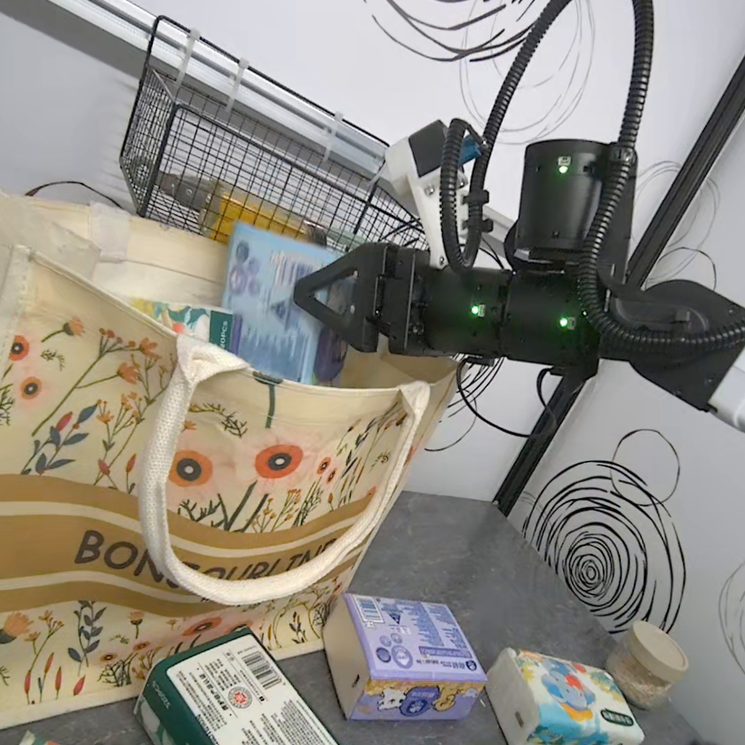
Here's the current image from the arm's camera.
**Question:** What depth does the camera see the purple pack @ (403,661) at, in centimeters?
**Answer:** about 54.4 centimeters

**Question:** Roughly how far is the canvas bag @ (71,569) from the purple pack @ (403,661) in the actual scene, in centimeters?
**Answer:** about 28.9 centimeters

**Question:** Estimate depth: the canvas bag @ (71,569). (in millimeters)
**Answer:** about 391 millimeters

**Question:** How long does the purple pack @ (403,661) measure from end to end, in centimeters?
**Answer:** about 14.5 centimeters

